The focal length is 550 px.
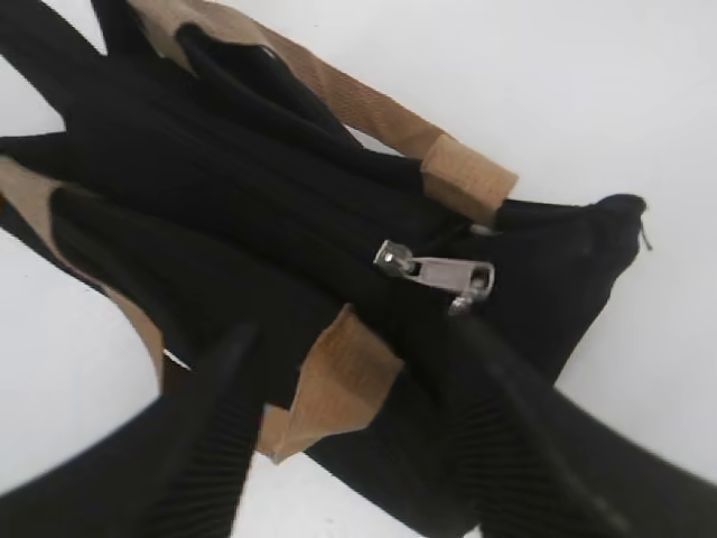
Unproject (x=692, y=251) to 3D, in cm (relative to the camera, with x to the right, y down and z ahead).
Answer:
(18.8, 0.2, 31.5)

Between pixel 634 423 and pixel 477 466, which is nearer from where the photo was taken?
pixel 477 466

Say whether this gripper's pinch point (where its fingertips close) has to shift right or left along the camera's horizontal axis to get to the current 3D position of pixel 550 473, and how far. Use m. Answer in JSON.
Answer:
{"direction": "right", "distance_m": 0.024}

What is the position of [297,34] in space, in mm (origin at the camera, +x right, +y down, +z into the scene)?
(-46, -155, 401)

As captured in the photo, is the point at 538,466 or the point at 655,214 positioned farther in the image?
the point at 655,214

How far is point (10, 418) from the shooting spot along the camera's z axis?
36.5cm

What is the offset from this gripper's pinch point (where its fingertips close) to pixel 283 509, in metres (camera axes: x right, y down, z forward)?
(-0.043, 0.125, 0.198)

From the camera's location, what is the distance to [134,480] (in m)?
0.066

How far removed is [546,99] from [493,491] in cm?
31.0

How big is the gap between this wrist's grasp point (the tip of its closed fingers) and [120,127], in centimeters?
12.8

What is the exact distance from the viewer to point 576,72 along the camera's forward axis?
1.162 feet

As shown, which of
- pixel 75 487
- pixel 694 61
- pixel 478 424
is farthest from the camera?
pixel 694 61

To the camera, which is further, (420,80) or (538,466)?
(420,80)

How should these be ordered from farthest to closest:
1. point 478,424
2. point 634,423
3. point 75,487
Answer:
point 634,423
point 478,424
point 75,487

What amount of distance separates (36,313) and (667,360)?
0.399 m

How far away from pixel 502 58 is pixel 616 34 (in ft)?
0.235

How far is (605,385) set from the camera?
0.305 metres

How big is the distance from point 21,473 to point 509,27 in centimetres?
43.3

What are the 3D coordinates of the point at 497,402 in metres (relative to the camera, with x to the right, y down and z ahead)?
(0.022, 0.025, 0.088)

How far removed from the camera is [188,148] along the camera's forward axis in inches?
7.44

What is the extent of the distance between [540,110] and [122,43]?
0.823 ft

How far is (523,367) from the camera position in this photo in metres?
0.095

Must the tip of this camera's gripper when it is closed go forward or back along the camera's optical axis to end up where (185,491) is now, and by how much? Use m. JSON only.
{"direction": "back", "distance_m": 0.049}

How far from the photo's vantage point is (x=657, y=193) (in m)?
0.326

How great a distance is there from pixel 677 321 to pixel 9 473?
1.370 feet

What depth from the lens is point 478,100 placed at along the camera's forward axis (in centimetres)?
36.2

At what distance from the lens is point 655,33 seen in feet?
1.150
